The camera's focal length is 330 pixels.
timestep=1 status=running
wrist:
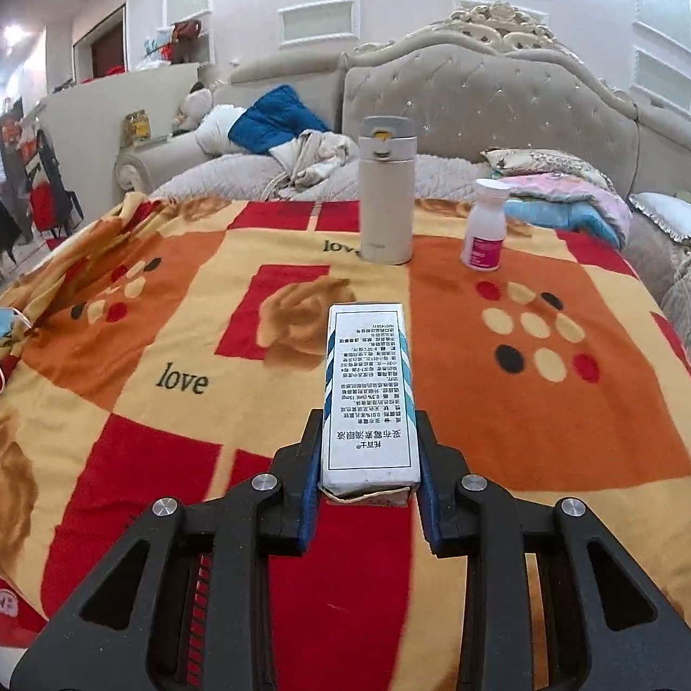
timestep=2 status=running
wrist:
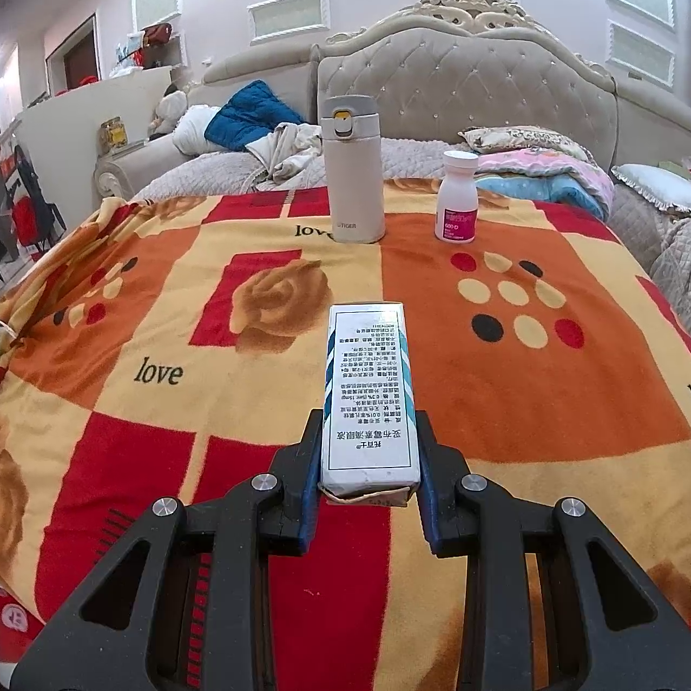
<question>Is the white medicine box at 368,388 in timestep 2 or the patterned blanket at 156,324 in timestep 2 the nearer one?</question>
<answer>The white medicine box is closest.</answer>
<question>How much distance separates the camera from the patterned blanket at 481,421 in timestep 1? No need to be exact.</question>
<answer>Close to 23 centimeters.</answer>
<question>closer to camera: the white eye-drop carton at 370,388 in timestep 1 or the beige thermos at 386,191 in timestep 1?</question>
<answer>Pretty sure it's the white eye-drop carton.</answer>
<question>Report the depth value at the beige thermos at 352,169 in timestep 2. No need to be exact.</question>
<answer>About 32 centimeters from the camera.</answer>
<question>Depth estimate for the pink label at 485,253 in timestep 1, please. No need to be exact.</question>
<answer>Roughly 37 centimeters from the viewpoint.</answer>
